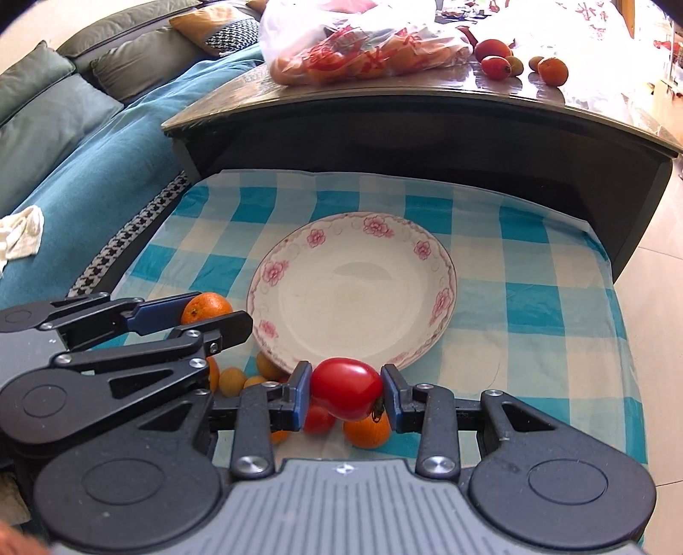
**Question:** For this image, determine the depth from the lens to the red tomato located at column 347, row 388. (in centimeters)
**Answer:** Approximately 12.5 cm.

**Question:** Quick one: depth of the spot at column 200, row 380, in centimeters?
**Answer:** The camera is 10.1 cm from the spot at column 200, row 380.

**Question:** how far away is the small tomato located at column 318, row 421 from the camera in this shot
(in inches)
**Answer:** Its depth is about 8.6 in.

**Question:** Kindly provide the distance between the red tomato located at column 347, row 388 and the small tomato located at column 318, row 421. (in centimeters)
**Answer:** Somewhere around 11.1 cm.

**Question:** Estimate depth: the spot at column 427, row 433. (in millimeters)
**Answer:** Estimated at 70 mm.

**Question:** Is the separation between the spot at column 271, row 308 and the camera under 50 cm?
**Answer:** yes

